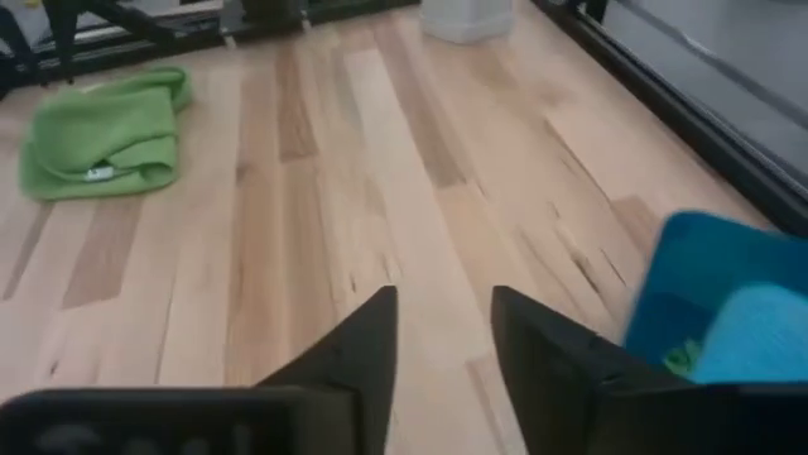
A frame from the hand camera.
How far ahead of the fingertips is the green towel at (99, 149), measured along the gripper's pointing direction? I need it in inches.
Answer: The fingertips would come level with the green towel at (99, 149) after a forward move of 11.6 inches.
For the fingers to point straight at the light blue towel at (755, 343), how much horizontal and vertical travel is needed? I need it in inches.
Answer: To aim the arm at the light blue towel at (755, 343), jog it 5.4 inches to the right and 1.9 inches down.
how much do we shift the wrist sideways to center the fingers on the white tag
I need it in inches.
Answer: The sideways correction needed to align the end effector with the white tag is 12.0 inches to the left.
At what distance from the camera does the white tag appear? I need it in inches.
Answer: In camera coordinates, the white tag has a depth of 15.4 inches.
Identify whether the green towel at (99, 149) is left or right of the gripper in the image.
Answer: Relative to the gripper, the green towel at (99, 149) is on the left.
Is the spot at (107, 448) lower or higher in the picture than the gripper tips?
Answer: In the picture, the spot at (107, 448) appears lower than the gripper tips.
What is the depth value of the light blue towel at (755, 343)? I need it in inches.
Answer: In camera coordinates, the light blue towel at (755, 343) has a depth of 6.7 inches.
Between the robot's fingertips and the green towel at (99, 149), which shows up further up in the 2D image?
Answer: The green towel at (99, 149) is further up in the 2D image.
